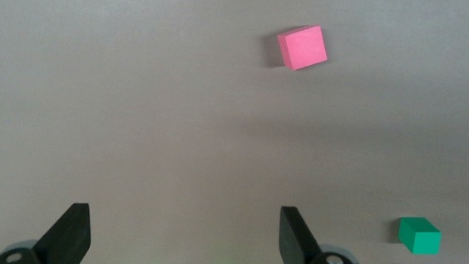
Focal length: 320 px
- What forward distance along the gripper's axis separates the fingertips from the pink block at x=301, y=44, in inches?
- 14.9 inches.
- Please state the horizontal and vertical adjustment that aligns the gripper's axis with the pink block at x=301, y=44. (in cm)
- Right by 16.7 centimetres and up by 12.5 centimetres.
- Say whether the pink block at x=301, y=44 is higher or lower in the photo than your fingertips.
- Higher.
